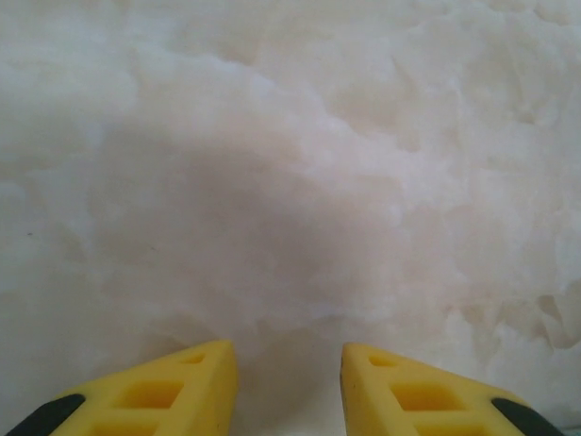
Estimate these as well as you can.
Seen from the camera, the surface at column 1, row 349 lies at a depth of 7.7 centimeters.
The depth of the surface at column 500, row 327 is 12.8 centimeters.
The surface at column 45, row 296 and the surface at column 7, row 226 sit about 1.7 centimeters from each other.
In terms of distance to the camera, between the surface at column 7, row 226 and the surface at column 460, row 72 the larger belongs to the surface at column 460, row 72.
